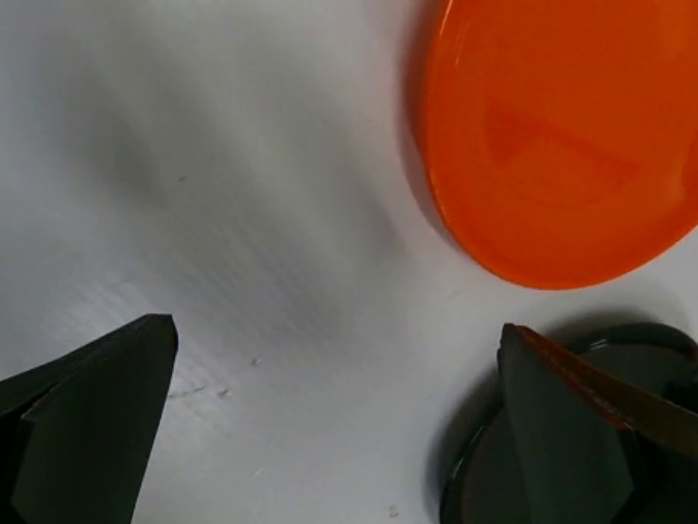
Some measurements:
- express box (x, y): Express box not visible
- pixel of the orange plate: column 618, row 76
